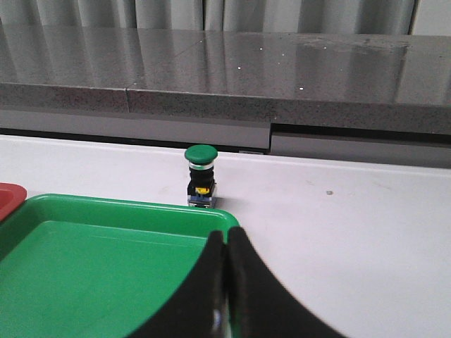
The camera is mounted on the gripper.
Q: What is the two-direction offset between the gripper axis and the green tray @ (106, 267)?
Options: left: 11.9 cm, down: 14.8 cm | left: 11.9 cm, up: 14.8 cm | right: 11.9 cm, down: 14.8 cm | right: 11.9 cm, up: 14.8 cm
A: left: 11.9 cm, down: 14.8 cm
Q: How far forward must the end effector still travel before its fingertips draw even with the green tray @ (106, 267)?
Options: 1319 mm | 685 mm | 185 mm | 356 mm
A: 185 mm
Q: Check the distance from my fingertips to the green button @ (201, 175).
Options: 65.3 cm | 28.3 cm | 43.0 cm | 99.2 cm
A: 28.3 cm
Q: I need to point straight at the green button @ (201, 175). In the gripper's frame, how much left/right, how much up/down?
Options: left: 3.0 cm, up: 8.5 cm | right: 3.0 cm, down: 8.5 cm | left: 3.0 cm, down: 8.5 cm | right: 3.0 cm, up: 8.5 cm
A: left: 3.0 cm, down: 8.5 cm
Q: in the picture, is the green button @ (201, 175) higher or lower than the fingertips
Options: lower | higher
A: higher
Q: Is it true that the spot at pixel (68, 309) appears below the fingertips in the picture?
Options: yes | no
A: yes
